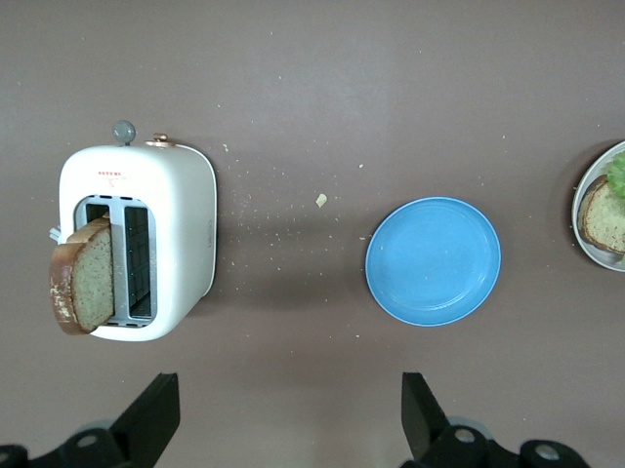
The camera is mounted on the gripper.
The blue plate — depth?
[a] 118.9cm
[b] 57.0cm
[b]
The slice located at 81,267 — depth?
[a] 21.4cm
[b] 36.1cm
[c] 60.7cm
[b]
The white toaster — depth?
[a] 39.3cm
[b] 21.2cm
[a]
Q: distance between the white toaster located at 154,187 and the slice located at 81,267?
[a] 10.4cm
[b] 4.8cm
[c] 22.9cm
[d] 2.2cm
[a]
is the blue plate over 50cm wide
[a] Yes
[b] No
[b]
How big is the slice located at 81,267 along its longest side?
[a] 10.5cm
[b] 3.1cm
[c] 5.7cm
[a]
